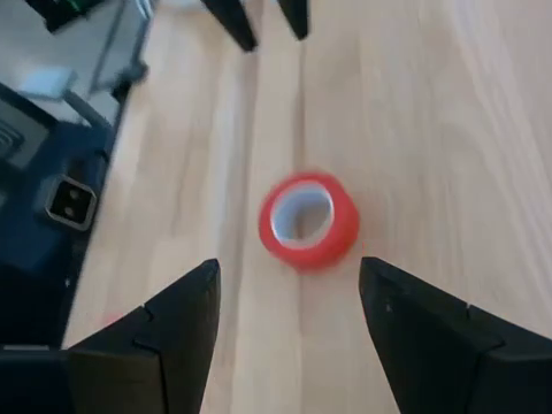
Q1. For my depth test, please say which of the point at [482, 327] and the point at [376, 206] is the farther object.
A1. the point at [376, 206]

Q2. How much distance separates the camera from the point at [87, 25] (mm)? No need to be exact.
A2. 2801mm

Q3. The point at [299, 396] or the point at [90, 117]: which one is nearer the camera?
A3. the point at [299, 396]

